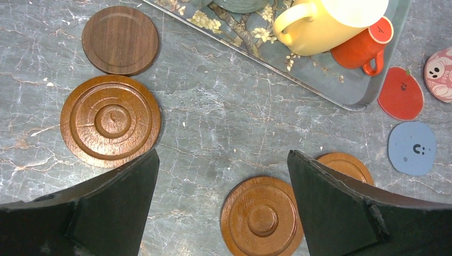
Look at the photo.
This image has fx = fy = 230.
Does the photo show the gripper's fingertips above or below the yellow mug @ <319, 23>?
below
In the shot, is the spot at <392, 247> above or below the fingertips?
below
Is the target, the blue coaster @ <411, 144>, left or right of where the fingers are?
right
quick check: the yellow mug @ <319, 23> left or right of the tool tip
right
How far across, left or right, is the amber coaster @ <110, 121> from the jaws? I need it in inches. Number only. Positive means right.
-5.2
